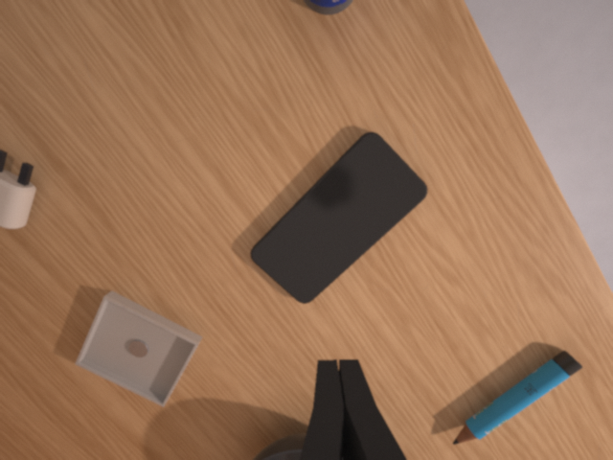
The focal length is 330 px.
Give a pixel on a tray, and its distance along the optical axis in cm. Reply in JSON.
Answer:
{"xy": [127, 368], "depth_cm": 31.9}

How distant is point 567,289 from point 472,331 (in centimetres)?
8.4

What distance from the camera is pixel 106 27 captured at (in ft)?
0.791

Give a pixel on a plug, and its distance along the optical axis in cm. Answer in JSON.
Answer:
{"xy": [15, 195], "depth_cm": 25.9}

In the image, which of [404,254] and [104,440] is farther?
[104,440]

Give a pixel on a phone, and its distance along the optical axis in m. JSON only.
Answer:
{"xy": [339, 218], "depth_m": 0.263}

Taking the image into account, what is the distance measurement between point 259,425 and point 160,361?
0.118 meters

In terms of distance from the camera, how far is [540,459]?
0.328 m

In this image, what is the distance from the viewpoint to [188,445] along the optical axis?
0.346 meters

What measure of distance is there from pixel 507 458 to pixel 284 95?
40.2 centimetres

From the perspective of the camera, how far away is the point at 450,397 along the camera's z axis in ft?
1.028

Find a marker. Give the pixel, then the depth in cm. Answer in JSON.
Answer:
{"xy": [519, 397], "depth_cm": 29.2}

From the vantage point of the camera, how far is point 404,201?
0.842 feet

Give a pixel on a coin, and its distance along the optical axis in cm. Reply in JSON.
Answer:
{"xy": [138, 348], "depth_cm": 31.0}

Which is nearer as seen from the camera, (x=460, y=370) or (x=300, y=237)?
(x=300, y=237)

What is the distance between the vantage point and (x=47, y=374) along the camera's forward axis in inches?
12.98

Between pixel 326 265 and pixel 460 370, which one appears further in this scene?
pixel 460 370

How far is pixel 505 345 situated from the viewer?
296mm

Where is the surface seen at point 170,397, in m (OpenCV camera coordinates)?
(-0.136, 0.167, 0.330)

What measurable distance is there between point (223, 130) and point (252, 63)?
5.3cm

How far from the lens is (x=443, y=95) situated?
0.242m

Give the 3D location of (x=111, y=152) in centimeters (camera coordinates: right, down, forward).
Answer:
(-15.7, -6.2, 26.6)
